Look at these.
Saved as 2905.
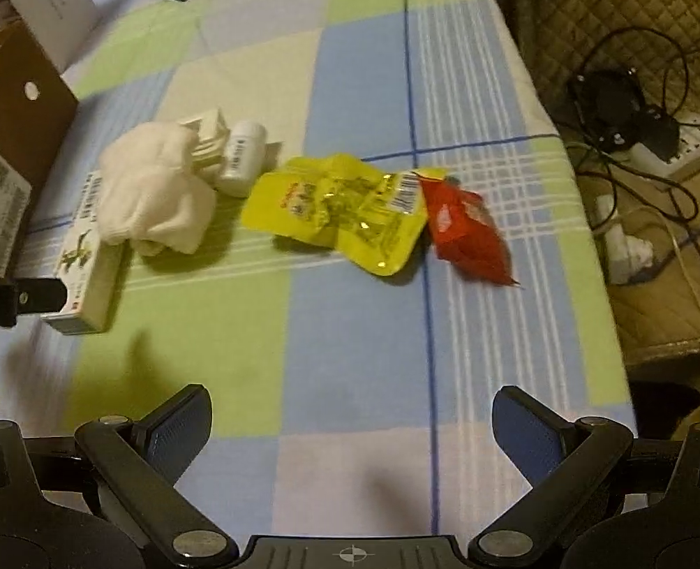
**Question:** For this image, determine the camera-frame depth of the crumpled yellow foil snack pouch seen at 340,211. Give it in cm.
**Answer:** 29.5 cm

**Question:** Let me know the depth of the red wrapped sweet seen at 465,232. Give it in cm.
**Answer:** 24.4 cm

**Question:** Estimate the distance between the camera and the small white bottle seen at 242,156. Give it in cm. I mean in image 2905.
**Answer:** 32.8 cm

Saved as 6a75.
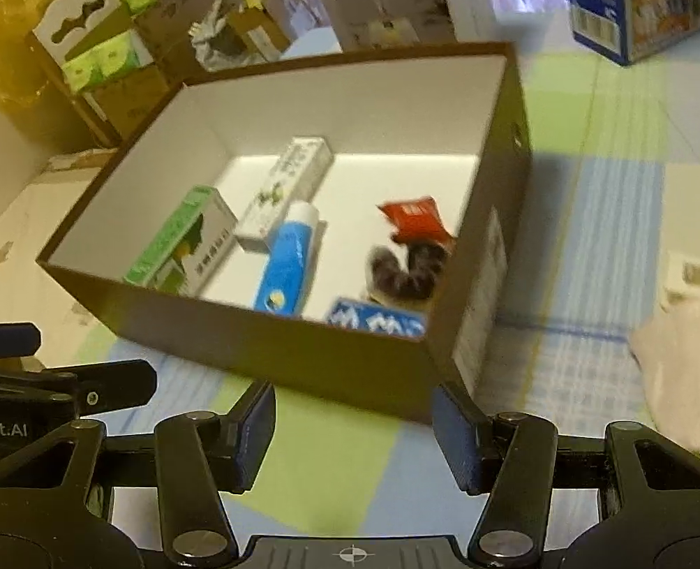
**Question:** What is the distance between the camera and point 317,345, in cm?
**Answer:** 26.9 cm

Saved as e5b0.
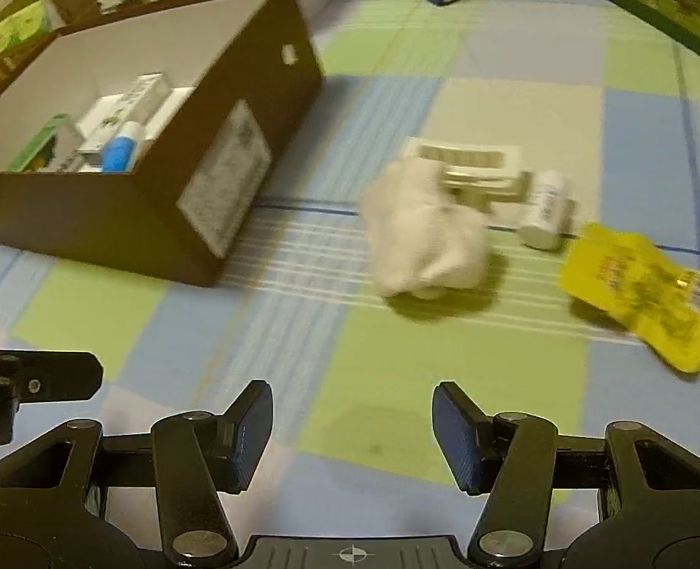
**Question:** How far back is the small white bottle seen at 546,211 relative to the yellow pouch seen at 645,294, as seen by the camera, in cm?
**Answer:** 4.1 cm

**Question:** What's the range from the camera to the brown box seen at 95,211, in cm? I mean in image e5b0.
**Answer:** 32.8 cm

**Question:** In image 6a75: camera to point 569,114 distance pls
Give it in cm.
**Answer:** 44.8 cm

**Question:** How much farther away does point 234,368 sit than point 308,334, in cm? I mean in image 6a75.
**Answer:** 12.1 cm

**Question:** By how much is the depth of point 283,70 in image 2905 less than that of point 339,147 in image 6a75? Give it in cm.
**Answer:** 9.5 cm

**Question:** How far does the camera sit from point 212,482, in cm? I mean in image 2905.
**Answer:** 24.5 cm

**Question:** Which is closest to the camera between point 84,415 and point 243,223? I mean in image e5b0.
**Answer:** Point 84,415

